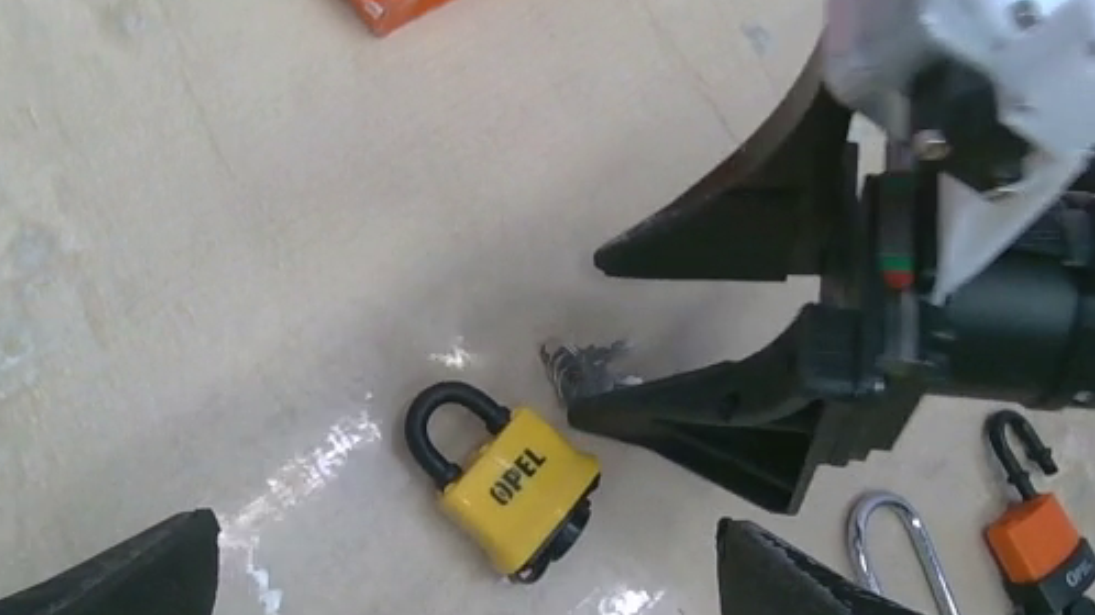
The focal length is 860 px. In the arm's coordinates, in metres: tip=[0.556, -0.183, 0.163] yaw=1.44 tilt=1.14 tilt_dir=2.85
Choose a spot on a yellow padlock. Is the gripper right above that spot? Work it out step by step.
Yellow padlock: at (520, 497)
Spot straight below the gripper: (327, 582)
Error right in the picture ≈ 0.057 m
Error up in the picture ≈ 0.027 m
Picture right, in the arm's axes = (cos(yaw), sin(yaw)) = (cos(1.44), sin(1.44)) = (0.130, 0.991)
Picture up, in the arm's axes = (-sin(yaw), cos(yaw)) = (-0.991, 0.130)
Move = error right × picture right + error up × picture up = 0.057 × (0.130, 0.991) + 0.027 × (-0.991, 0.130) = (-0.019, 0.060) m
New position = tip + move = (0.556, -0.183) + (-0.019, 0.060) = (0.537, -0.123) m
Distance to move = √((-0.019)² + 0.060²) = 0.063 m
Lined up (within 0.02 m)? 0.063 ≥ 0.02, so no
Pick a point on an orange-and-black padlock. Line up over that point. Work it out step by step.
Orange-and-black padlock: at (1052, 565)
Spot straight below the gripper: (327, 582)
Error right in the picture ≈ 0.321 m
Error up in the picture ≈ 0.014 m
Picture right, in the arm's axes = (cos(yaw), sin(yaw)) = (cos(1.44), sin(1.44)) = (0.130, 0.991)
Picture up, in the arm's axes = (-sin(yaw), cos(yaw)) = (-0.991, 0.130)
Move = error right × picture right + error up × picture up = 0.321 × (0.130, 0.991) + 0.014 × (-0.991, 0.130) = (0.028, 0.320) m
New position = tip + move = (0.556, -0.183) + (0.028, 0.320) = (0.584, 0.137) m
Distance to move = √(0.028² + 0.320²) = 0.321 m
Lined up before moving (within 0.02 m)? 0.321 ≥ 0.02, so no
